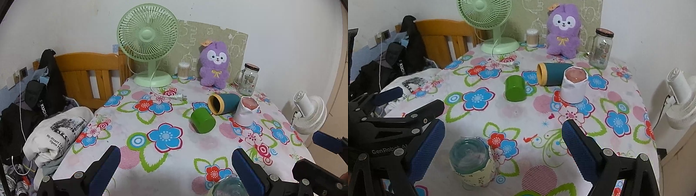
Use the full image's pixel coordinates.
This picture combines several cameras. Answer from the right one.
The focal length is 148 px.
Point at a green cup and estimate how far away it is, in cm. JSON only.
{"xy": [515, 88], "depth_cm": 34.6}
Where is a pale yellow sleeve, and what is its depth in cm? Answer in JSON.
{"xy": [477, 177], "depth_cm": 17.1}
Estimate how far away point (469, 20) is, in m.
0.55
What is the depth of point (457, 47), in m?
0.89
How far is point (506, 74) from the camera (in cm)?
47.7
